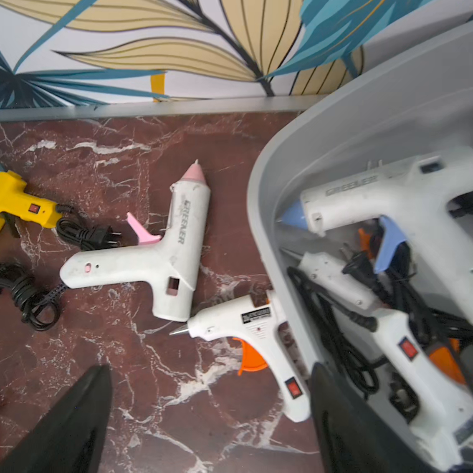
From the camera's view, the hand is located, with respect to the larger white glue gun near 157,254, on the right.
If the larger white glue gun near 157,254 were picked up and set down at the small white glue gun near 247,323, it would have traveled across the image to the right.
